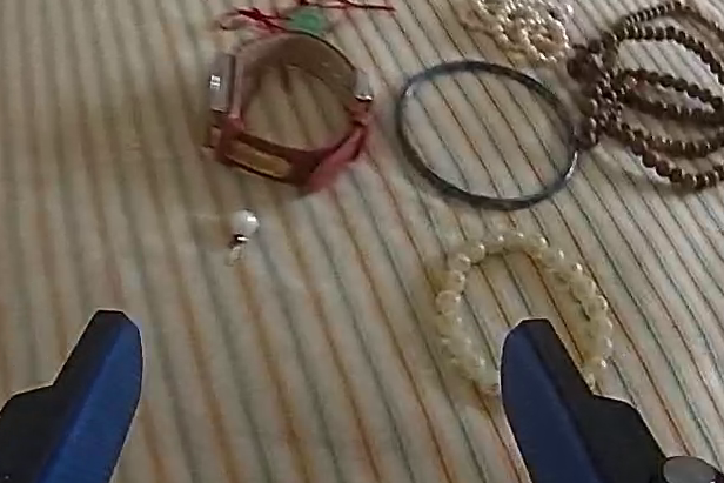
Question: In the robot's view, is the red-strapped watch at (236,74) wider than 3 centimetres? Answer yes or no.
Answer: Yes

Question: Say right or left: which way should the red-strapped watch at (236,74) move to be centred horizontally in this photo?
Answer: right

